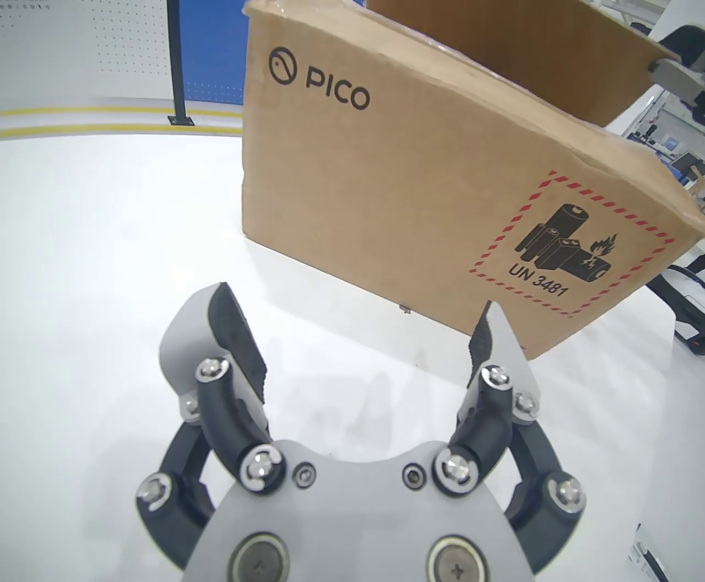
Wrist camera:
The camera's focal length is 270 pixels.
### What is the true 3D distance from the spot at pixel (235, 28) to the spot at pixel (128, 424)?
86.2 inches

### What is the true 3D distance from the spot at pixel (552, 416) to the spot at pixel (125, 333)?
13.1 inches

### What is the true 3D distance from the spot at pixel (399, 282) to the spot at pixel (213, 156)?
11.7 inches

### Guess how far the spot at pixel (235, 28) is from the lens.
57.2 inches

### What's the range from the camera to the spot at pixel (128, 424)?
5.3 inches

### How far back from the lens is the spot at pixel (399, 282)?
9.2 inches

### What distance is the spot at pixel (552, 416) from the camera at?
8.6 inches

